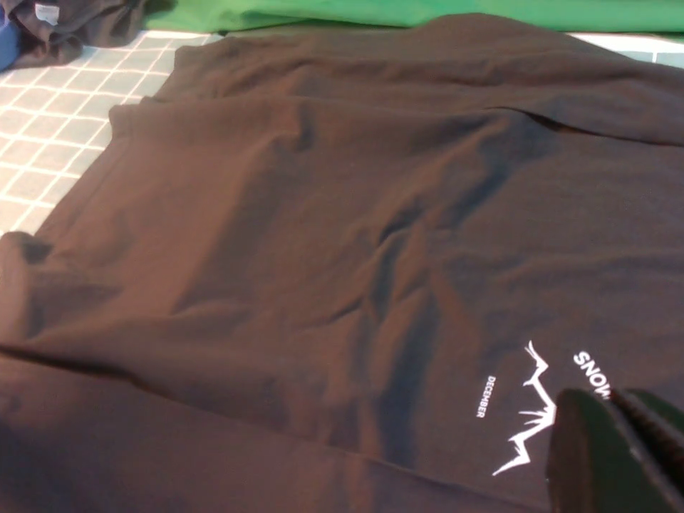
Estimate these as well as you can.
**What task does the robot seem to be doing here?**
Handling or folding clothing

**Find the distance between the point near (x=326, y=214) and the camera.**
around 520 mm

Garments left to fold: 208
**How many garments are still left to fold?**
There are 208 garments left to fold.

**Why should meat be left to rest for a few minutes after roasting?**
Resting lets the juices settle back into the meat so it stays moist when cut.

**How far is the point near (x=326, y=214) located from point (x=27, y=81)?**
around 532 mm

**What distance is point (x=475, y=219) from the camera at?**
around 477 mm

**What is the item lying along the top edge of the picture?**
It is a piece of bright green fabric.

**Please verify whether the lens is less than 60 mm from point (x=614, y=422). Answer yes or no.**
no

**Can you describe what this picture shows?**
A dark brown garment with a white print is spread out on a surface with a white grid, with green cloth behind it and part of a gripper at the lower right.

